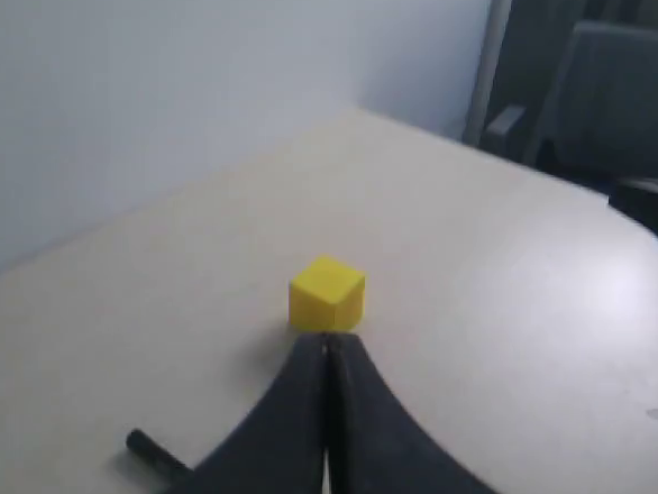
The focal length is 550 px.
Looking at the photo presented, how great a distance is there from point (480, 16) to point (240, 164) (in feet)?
2.441

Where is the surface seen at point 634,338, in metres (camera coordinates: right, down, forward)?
(0.329, 0.098, 0.605)

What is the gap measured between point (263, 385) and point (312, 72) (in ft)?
1.916

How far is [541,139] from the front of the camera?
1439mm

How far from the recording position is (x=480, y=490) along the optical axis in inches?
2.63

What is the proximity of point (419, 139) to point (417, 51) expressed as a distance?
10.30 inches

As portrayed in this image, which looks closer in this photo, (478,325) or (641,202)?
(641,202)

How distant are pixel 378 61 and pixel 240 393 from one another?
2.461 feet

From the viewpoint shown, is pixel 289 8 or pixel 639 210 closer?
pixel 639 210

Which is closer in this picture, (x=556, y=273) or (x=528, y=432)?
(x=528, y=432)

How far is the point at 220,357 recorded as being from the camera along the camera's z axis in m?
0.571

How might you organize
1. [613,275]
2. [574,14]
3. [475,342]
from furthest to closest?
1. [574,14]
2. [613,275]
3. [475,342]

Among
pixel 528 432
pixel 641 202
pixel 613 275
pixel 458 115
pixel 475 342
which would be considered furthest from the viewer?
pixel 458 115

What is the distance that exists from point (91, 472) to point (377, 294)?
0.340 meters

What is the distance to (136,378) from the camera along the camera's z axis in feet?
1.796

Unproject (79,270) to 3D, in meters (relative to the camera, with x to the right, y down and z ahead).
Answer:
(-0.305, 0.028, 0.680)

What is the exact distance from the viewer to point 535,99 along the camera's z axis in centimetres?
193.7

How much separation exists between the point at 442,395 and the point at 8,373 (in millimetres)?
423

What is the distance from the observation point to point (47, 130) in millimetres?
637

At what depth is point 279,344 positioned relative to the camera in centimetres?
58.6

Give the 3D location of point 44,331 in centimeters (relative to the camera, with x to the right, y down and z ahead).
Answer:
(-30.3, 9.0, 59.6)

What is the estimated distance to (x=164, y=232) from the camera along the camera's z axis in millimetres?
744

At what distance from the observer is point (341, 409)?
8.8 cm
